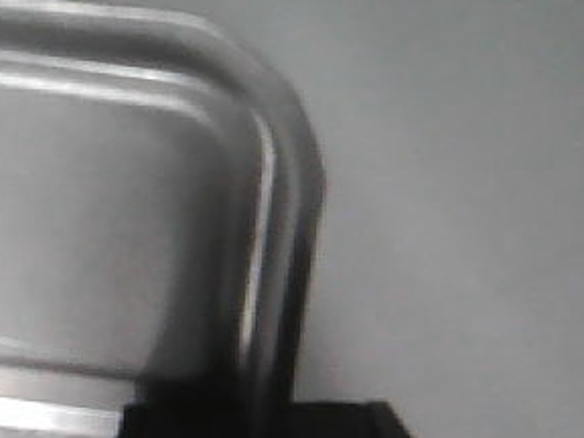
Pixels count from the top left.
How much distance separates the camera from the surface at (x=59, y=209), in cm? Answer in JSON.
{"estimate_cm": 12}
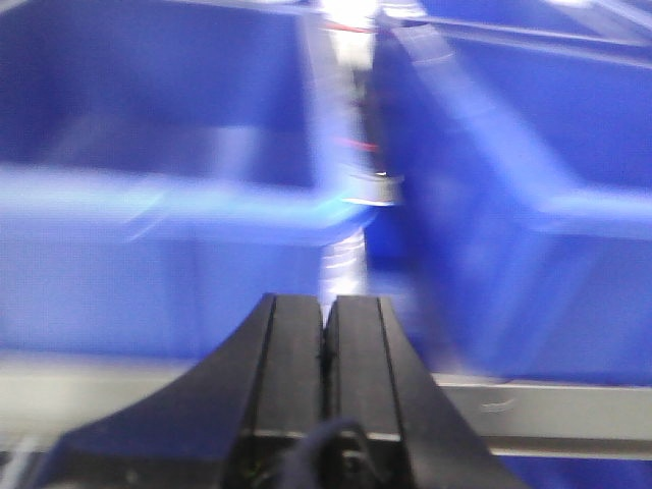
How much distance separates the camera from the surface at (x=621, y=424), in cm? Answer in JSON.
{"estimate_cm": 40}
